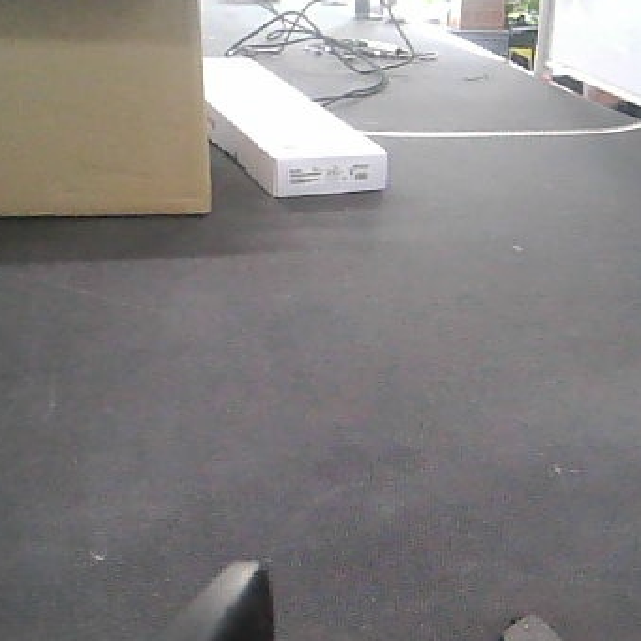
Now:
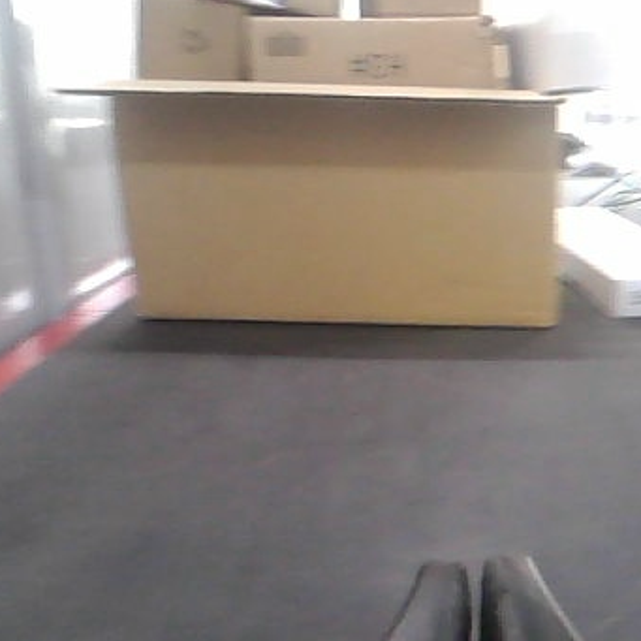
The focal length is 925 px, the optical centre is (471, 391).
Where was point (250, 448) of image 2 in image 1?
out of view
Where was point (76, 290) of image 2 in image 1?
out of view
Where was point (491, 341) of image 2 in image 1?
[140, 234]
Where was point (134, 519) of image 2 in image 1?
out of view
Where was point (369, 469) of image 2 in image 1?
[5, 414]
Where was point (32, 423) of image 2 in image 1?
out of view
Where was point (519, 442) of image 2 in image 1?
[173, 365]
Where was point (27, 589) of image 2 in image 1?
out of view
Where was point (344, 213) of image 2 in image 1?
out of view
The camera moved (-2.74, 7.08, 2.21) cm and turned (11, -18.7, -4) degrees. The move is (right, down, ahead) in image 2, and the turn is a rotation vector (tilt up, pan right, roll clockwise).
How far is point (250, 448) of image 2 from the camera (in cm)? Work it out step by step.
Match in image 1: out of view, so can't triangulate
Depth: about 67.7 cm
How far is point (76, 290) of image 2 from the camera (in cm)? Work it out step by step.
Match in image 1: out of view, so can't triangulate
Depth: about 114.1 cm
